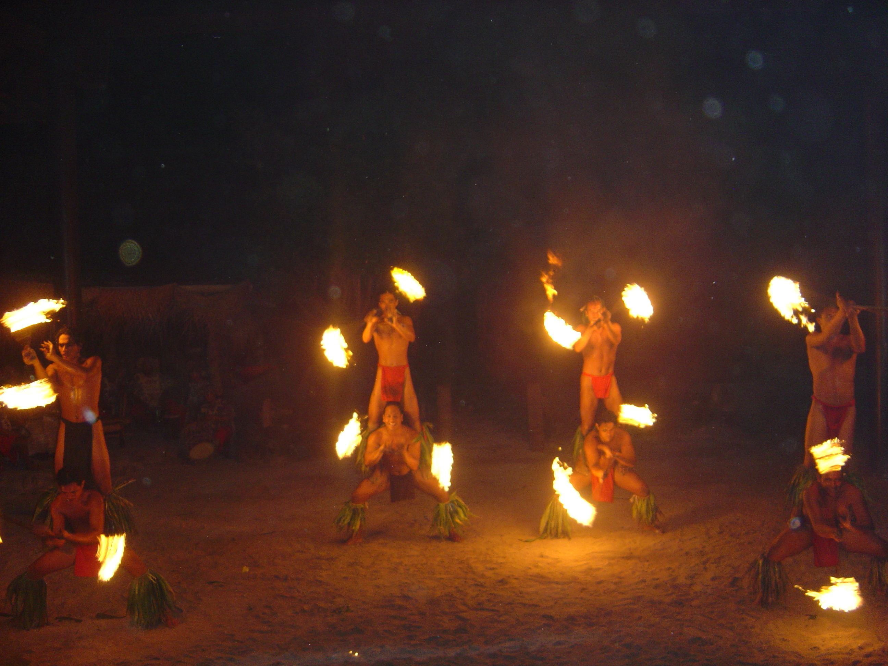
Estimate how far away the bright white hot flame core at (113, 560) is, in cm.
450.0
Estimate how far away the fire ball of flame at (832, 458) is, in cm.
458.2
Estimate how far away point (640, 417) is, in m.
6.148
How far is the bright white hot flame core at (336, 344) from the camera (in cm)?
619.5
